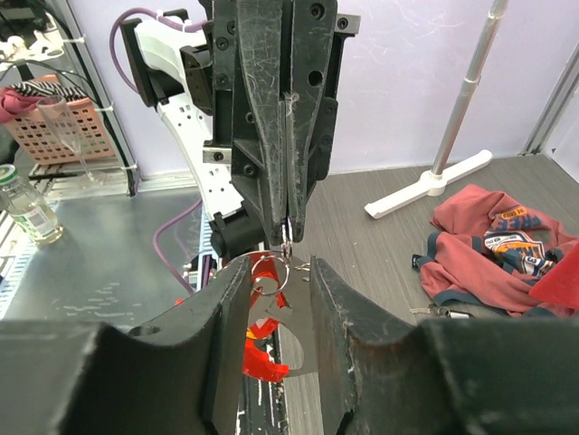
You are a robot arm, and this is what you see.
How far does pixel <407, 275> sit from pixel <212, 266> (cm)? 36.0 centimetres
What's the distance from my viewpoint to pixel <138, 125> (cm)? 76.3 centimetres
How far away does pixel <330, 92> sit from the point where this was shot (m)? 0.211 metres
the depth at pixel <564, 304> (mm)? 452 millimetres
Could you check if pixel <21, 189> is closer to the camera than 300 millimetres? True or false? false
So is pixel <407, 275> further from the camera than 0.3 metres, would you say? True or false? true
